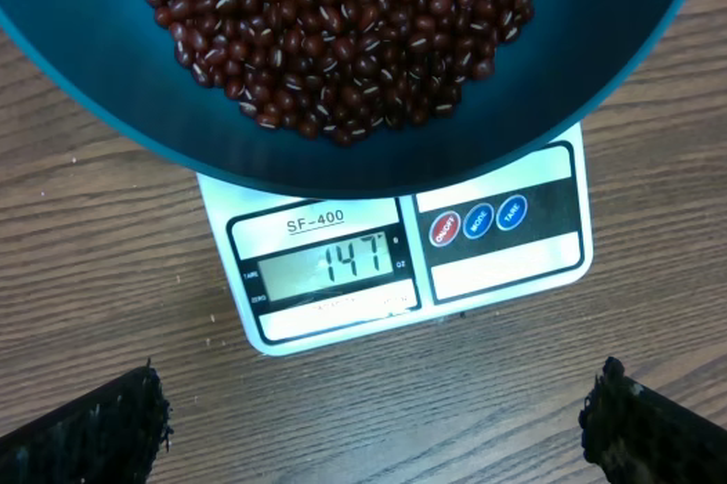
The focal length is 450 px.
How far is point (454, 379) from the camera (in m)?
0.212
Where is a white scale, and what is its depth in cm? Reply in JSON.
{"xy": [348, 268], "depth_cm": 18.4}
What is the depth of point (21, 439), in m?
0.063
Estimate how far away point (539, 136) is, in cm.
10.1
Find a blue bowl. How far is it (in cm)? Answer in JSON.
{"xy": [82, 28], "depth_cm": 10.8}
